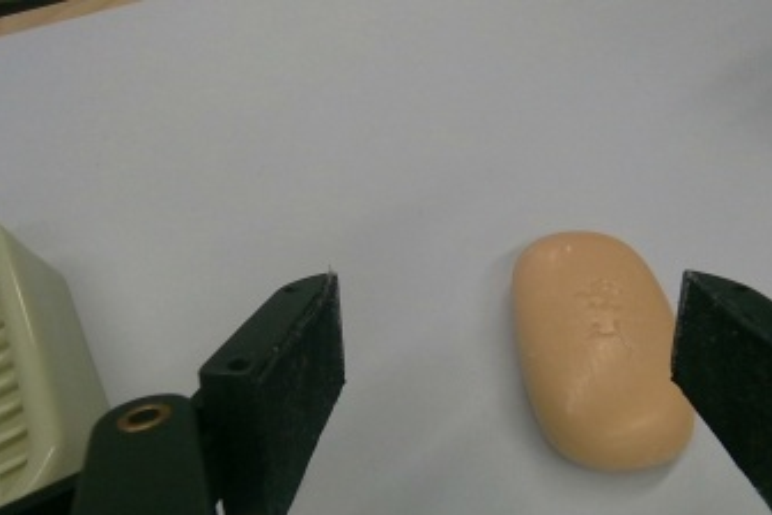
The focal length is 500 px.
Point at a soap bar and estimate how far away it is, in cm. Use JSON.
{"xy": [596, 346], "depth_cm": 16.5}
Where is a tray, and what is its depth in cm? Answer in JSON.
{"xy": [21, 371], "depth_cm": 14.5}
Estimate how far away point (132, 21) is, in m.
0.314
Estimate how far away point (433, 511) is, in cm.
15.7
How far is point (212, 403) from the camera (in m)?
0.067
